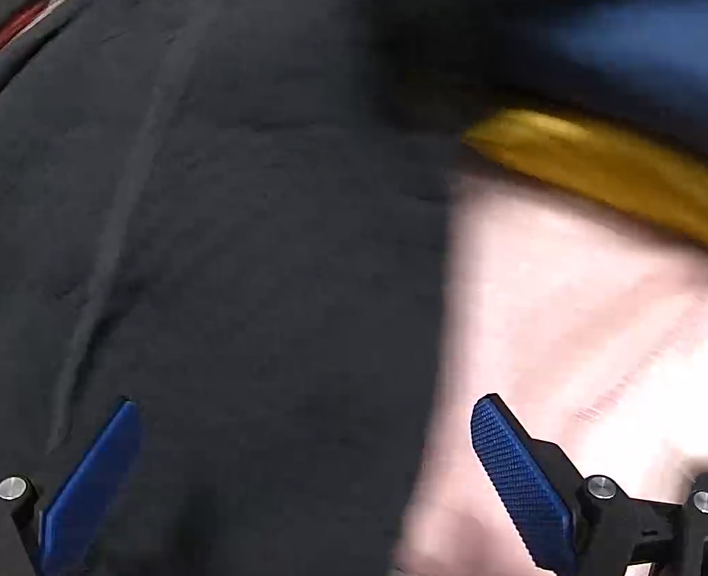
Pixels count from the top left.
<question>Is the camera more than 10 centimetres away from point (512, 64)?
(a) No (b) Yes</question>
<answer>b</answer>
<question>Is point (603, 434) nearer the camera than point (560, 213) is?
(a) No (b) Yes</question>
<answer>b</answer>
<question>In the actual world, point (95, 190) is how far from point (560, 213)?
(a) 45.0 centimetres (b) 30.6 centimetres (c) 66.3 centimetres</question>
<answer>b</answer>
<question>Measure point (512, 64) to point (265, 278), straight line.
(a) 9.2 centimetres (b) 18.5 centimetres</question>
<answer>b</answer>
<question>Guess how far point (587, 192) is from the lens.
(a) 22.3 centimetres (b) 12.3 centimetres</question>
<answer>a</answer>
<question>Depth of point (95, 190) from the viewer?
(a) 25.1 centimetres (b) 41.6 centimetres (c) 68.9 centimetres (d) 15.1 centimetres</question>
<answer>a</answer>
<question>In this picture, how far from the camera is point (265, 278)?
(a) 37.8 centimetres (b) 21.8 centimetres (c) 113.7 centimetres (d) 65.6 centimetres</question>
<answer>b</answer>
